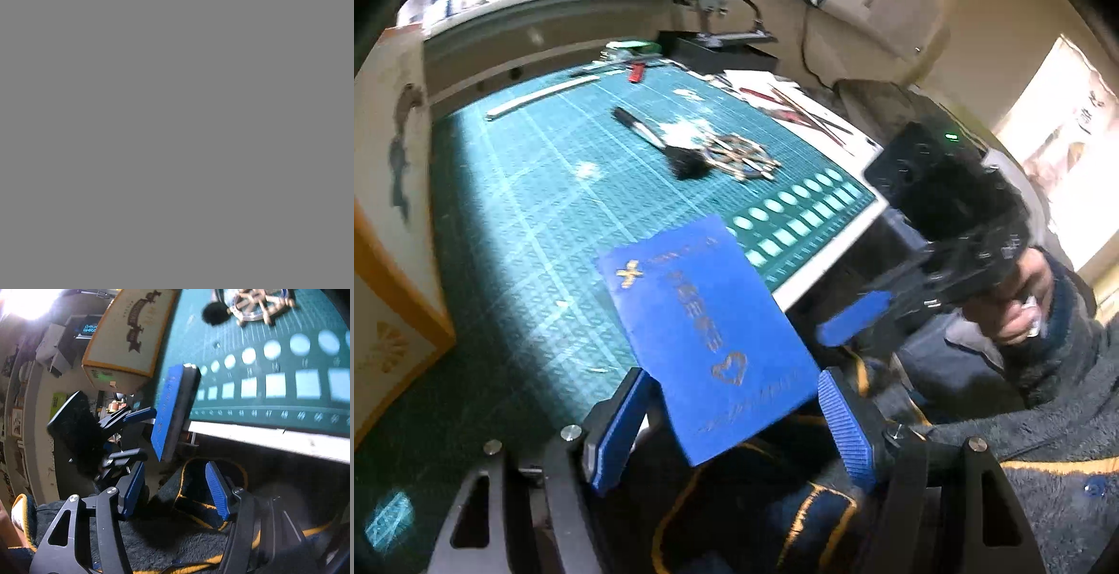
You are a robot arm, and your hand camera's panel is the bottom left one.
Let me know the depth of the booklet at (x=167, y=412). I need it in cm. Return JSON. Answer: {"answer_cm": 14.7}
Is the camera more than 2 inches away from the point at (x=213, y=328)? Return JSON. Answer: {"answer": true}
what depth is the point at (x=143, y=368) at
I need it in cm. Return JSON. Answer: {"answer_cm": 25.4}
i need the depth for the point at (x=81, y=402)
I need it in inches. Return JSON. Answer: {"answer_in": 7.0}
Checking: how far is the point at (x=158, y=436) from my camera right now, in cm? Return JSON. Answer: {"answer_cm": 16.5}
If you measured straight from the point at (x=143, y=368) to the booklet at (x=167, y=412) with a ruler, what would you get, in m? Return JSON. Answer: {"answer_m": 0.161}
